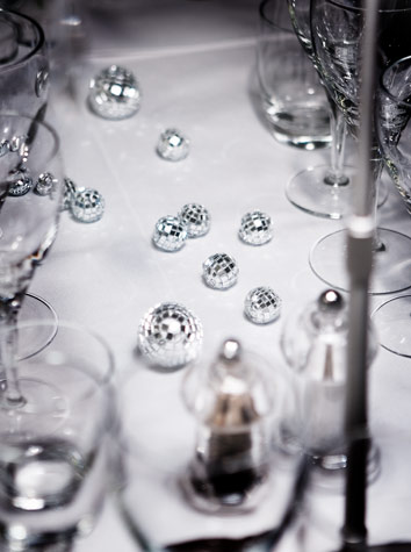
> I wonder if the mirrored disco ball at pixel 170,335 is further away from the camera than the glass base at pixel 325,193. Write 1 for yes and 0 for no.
0
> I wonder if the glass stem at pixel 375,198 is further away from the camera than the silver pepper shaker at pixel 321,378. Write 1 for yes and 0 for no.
1
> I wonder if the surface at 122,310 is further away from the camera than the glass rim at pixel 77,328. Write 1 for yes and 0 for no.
1
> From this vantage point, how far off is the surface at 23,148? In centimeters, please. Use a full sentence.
The distance between the lens and the surface at 23,148 is 96.4 cm.
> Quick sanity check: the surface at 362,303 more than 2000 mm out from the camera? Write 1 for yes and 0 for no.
0
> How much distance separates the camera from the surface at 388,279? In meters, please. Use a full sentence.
The camera sees the surface at 388,279 at a depth of 1.090 m.
